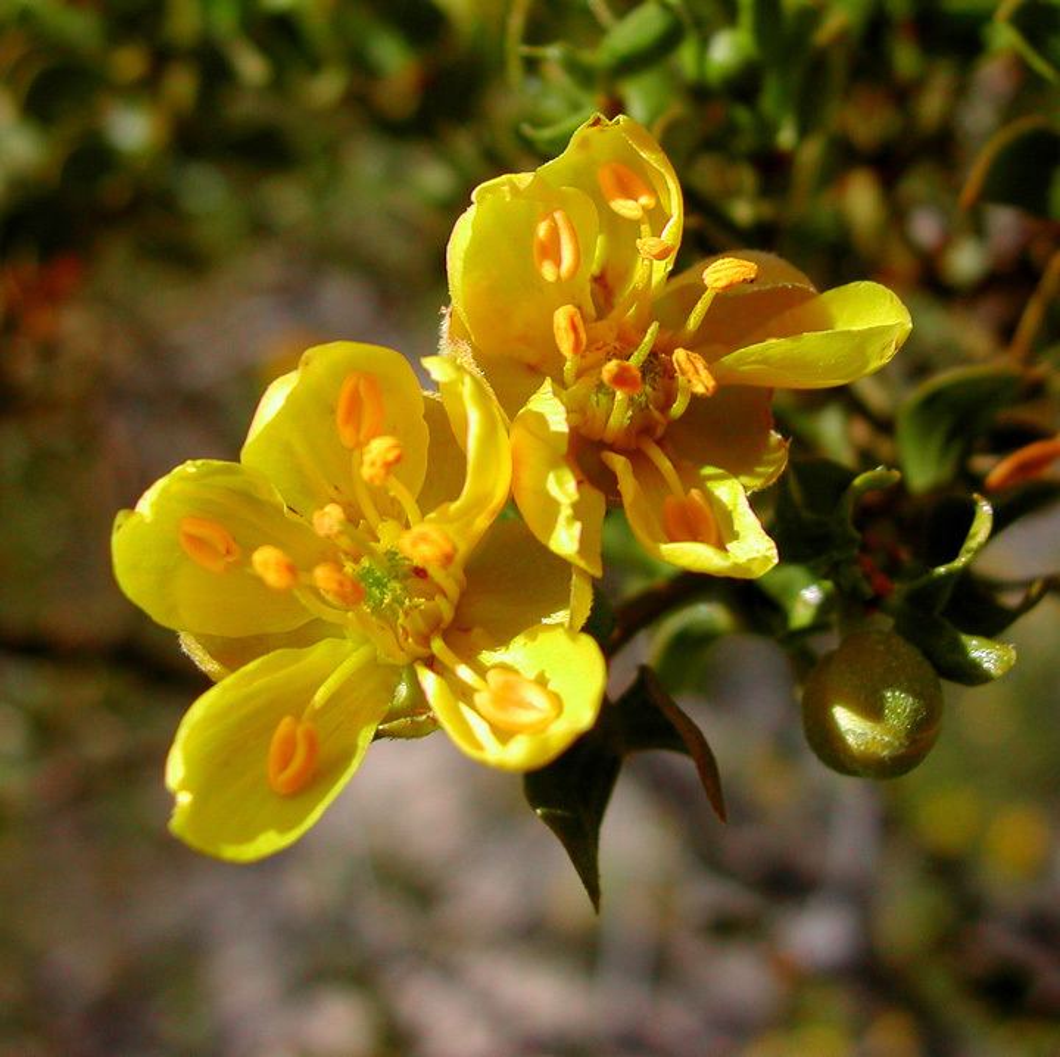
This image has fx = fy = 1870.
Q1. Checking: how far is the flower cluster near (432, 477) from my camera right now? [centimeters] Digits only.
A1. 7.2

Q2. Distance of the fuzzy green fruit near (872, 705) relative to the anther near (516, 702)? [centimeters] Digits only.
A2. 1.2

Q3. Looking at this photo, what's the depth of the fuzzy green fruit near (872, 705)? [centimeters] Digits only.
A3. 6.4

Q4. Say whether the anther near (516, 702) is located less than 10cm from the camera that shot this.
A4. Yes

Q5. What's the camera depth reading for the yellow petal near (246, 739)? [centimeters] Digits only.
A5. 6.7

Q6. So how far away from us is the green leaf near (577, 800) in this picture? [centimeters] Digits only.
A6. 6.6

